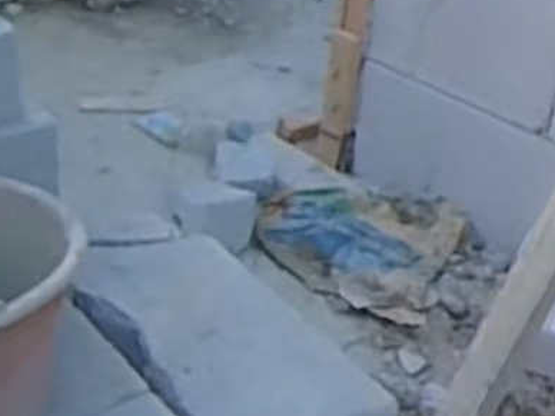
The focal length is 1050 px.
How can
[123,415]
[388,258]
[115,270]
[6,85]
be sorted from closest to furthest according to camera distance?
[123,415]
[6,85]
[115,270]
[388,258]

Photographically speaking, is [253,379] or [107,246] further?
[107,246]

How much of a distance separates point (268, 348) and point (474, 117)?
530 millimetres

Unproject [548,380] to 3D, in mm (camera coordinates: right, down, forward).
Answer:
(334, 213, 1291)

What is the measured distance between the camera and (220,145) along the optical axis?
5.466ft

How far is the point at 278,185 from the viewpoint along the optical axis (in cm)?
157.6

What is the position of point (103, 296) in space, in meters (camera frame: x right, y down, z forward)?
(-0.200, 0.102, 1.211)

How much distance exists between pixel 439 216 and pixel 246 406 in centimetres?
57.3

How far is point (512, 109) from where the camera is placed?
1430mm

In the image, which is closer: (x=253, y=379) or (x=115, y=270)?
(x=253, y=379)

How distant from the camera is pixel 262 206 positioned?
153.6 centimetres

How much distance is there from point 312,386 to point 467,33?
22.35 inches

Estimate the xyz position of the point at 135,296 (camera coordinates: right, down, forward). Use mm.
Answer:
(-163, 102, 1208)

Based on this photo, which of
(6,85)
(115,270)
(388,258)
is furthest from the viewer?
(388,258)

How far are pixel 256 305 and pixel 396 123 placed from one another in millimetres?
501

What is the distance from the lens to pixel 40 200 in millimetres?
997

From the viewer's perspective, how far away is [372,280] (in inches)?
56.39

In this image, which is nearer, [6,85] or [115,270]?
[6,85]

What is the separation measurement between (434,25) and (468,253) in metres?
0.330

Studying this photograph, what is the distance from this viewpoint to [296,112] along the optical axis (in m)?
1.871

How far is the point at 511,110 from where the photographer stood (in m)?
1.432

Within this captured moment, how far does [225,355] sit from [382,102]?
59.2cm

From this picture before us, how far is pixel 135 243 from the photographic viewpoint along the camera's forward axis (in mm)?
1319
